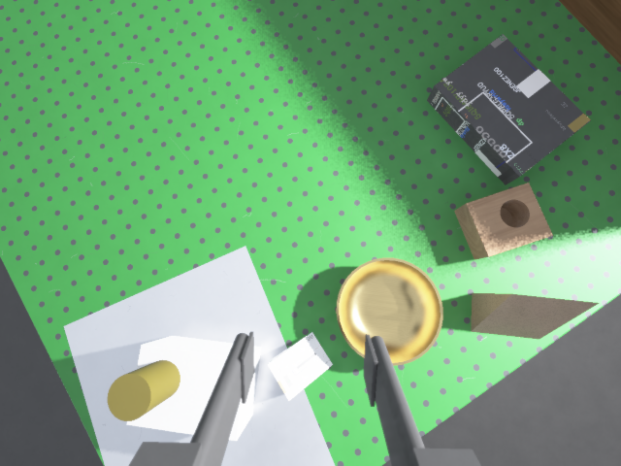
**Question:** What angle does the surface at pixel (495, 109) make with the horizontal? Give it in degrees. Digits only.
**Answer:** 0

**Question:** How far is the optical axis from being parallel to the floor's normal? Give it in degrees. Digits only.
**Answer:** 10

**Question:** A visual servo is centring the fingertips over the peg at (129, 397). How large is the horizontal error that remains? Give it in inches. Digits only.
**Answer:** 6.7

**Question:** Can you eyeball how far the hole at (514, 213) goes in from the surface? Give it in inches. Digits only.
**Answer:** 1.4

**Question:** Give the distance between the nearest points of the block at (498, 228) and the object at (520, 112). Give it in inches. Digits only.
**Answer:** 0.4

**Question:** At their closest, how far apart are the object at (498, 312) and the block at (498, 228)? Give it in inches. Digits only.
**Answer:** 1.6

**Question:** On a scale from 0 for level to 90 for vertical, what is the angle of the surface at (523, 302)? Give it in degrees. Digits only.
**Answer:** 64

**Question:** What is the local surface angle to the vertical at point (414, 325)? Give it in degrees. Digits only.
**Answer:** 56

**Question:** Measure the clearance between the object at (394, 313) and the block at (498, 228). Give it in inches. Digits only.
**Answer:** 2.6

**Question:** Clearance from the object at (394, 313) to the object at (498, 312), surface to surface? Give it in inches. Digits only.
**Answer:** 1.7

